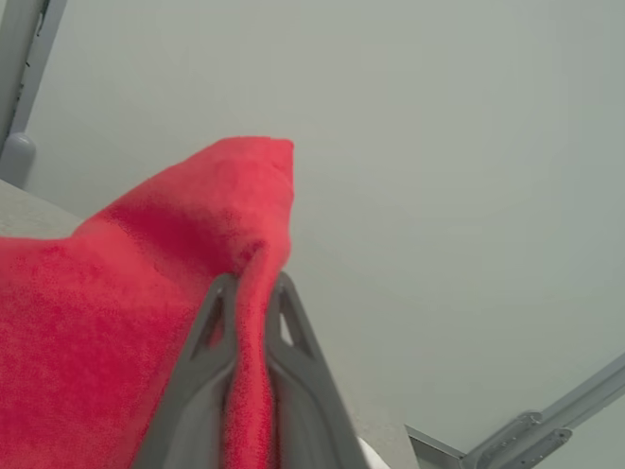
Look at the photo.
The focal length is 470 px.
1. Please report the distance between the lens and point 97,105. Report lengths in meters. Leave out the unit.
0.56
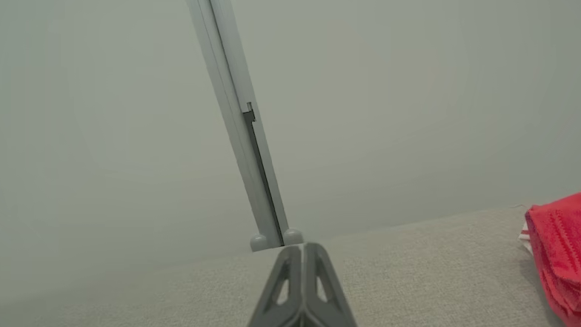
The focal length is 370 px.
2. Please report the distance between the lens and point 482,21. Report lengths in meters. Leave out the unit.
0.61
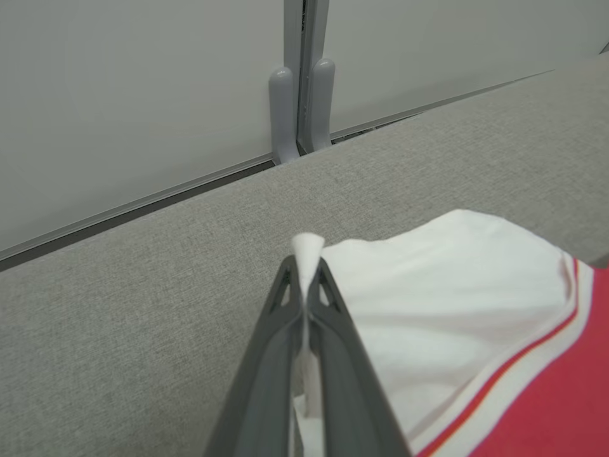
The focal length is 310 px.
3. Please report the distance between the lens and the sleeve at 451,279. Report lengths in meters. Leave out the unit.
0.15
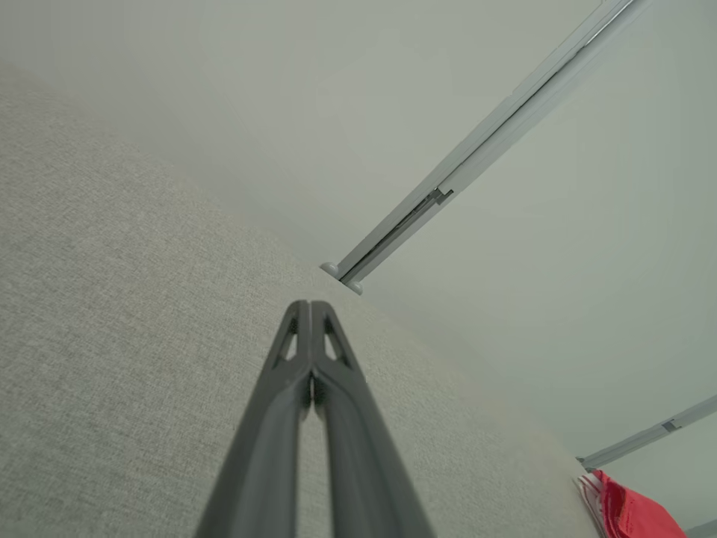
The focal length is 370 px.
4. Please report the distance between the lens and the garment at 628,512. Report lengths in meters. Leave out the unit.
0.45
